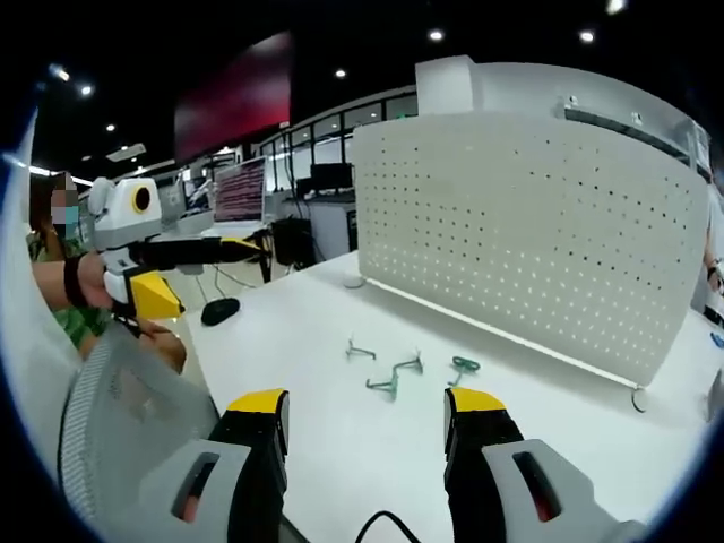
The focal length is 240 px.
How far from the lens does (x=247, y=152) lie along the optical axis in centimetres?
71.8

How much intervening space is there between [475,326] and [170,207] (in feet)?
20.758

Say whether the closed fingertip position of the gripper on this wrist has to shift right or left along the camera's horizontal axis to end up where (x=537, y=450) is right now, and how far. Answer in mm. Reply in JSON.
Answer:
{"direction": "right", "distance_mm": 37}

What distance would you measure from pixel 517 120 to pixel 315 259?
8.465 feet

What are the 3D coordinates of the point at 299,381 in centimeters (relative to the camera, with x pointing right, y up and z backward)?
(-9.5, -14.5, -31.0)

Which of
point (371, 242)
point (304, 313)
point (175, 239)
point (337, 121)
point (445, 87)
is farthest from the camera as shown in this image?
point (337, 121)

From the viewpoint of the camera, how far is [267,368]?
33.2cm

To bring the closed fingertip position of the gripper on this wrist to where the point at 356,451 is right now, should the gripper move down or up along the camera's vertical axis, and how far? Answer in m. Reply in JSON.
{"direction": "down", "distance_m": 0.132}

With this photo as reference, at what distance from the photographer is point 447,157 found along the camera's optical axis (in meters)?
0.345

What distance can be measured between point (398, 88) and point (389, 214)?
3.898 meters

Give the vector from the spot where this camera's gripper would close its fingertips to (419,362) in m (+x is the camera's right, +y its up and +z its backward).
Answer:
(0.068, -0.068, -0.210)

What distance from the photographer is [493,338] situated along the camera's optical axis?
1.218ft

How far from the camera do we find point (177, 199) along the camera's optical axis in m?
4.143

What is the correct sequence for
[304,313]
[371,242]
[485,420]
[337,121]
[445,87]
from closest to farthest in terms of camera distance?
[485,420]
[304,313]
[371,242]
[445,87]
[337,121]

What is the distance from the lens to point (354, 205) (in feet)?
7.584

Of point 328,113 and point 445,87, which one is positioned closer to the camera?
point 445,87

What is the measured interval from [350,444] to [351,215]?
227.2 cm

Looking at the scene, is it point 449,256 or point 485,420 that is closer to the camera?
point 485,420

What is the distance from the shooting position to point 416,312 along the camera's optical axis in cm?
46.4

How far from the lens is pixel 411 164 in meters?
0.399

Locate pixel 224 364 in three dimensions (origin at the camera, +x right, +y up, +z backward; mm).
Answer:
(-234, -140, -329)

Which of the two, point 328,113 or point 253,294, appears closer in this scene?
point 253,294

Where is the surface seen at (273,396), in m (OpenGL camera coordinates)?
(-0.041, -0.051, -0.091)

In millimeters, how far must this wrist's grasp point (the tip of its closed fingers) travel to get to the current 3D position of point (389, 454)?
156

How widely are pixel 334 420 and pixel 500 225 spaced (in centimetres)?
36.3

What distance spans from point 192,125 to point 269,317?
0.789 metres

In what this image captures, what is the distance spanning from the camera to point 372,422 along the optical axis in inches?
9.82
